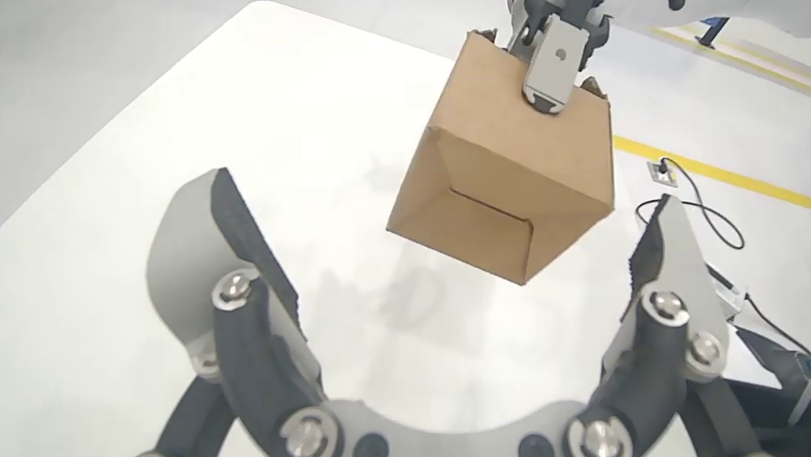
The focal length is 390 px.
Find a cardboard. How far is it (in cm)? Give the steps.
Location: (505, 183)
Endpoints: (426, 128), (609, 212)
Apparent size = √((609 − 426)² + (212 − 128)²) = 201 px
True size ≈ 8.0 cm
Distance = focal length × true size ÷ apparent size = 390 × 8.0 ÷ 201 = 15.5 cm
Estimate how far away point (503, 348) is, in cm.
33.4
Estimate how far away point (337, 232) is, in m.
0.361
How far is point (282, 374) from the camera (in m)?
0.066
